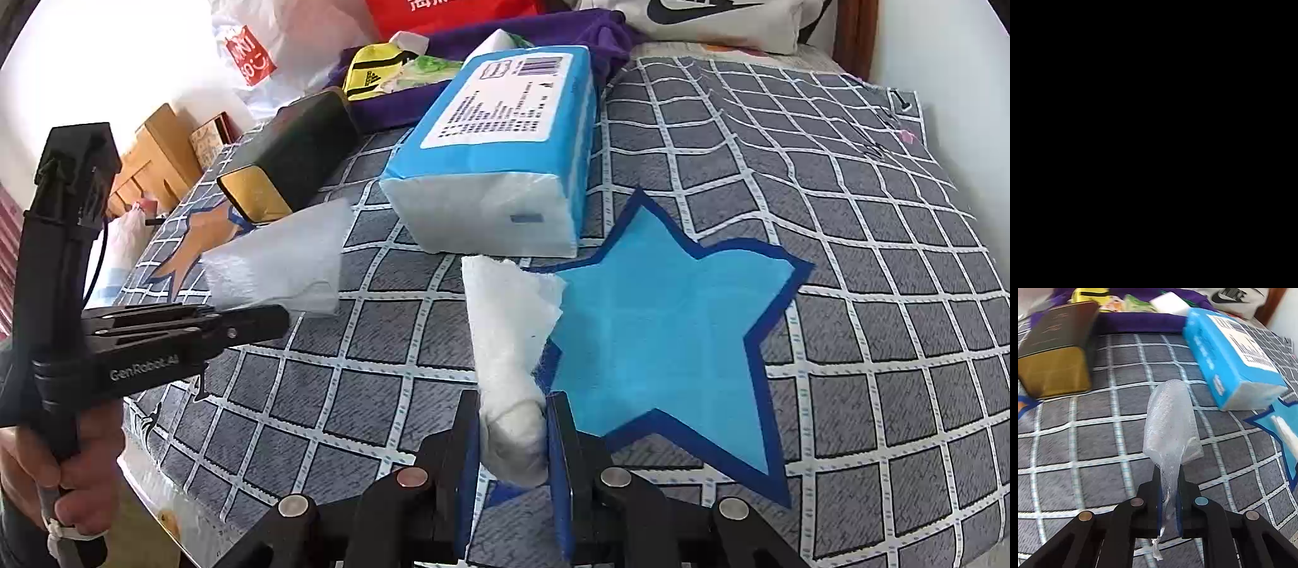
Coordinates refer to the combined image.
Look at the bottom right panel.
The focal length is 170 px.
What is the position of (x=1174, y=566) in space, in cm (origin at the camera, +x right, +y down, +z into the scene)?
(1.2, 11.2, 9.9)

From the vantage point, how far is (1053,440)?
0.13 m

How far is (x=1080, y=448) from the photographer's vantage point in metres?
0.13

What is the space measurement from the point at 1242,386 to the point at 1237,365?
2.3cm

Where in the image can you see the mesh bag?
(1169,423)

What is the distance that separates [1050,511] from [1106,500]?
0.05 meters

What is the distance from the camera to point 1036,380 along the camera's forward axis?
128 millimetres

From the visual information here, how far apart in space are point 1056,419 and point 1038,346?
7.4cm

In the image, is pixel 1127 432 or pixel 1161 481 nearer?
pixel 1161 481

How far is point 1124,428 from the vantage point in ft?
0.49

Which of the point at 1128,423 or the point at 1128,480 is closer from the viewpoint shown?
the point at 1128,480

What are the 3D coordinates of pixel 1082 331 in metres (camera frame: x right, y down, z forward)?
(-0.071, -0.089, 0.123)

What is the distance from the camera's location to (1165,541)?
0.361 ft

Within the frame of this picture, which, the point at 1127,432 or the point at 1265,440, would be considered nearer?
the point at 1127,432

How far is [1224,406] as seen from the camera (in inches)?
6.72

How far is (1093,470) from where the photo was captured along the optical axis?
12.7 cm

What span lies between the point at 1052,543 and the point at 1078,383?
144 mm

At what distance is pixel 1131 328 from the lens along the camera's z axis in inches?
8.58
